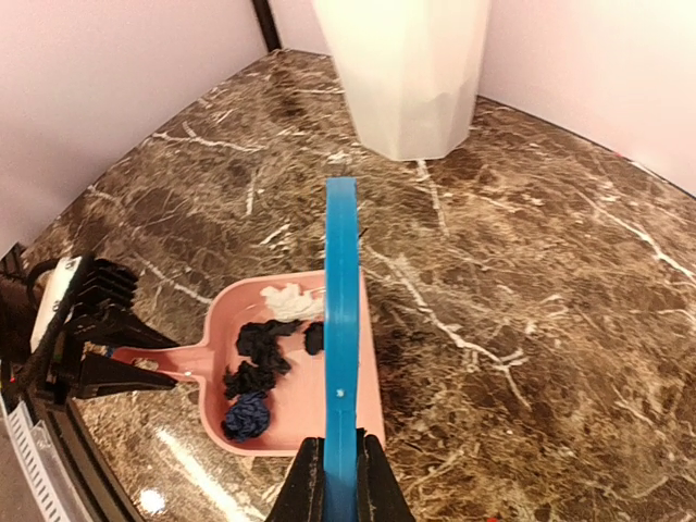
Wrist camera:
d(the surface at (x=78, y=445), the surface at (x=458, y=51))	59 cm.
camera-to-surface at (x=120, y=484) distance	28 cm.
the surface at (x=378, y=61)–the surface at (x=581, y=243) distance	29 cm.
the surface at (x=378, y=61) z distance from camera	34 cm.
depth reading for the surface at (x=190, y=203)	49 cm.
deeper of the surface at (x=458, y=51) and the surface at (x=594, y=149)	The surface at (x=594, y=149).
